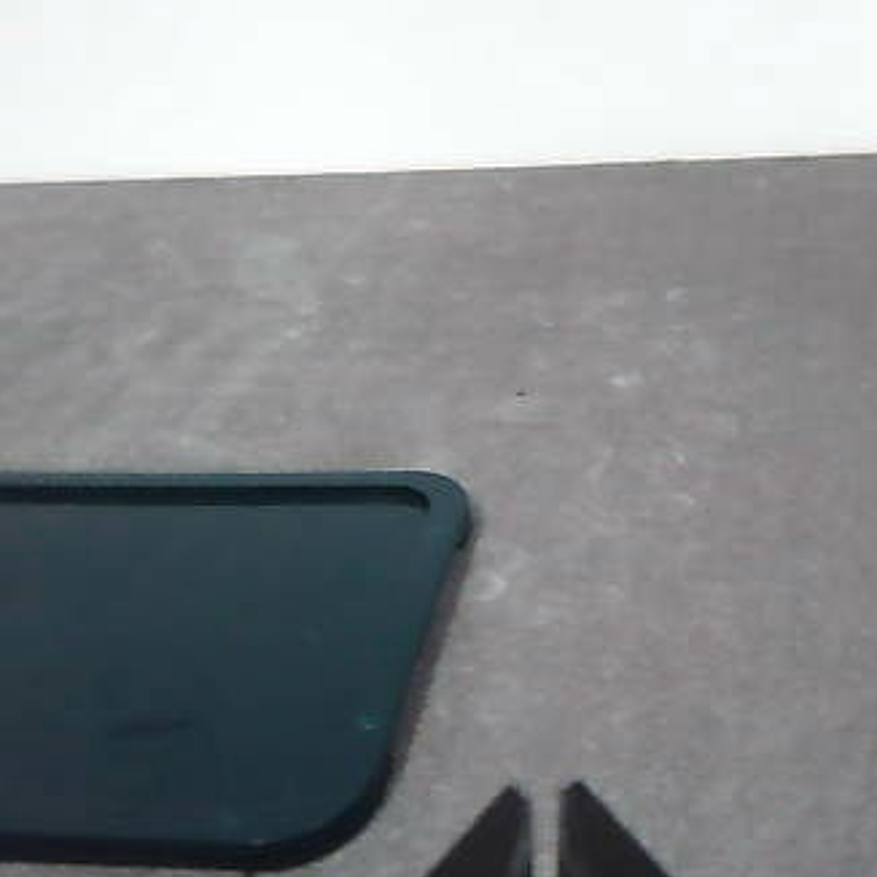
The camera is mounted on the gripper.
[INFO] gripper approach offset of the dark tray at pixel (63, 657): 7.9 in
[INFO] the dark tray at pixel (63, 657) lateral displacement from the gripper axis: left 5.3 in
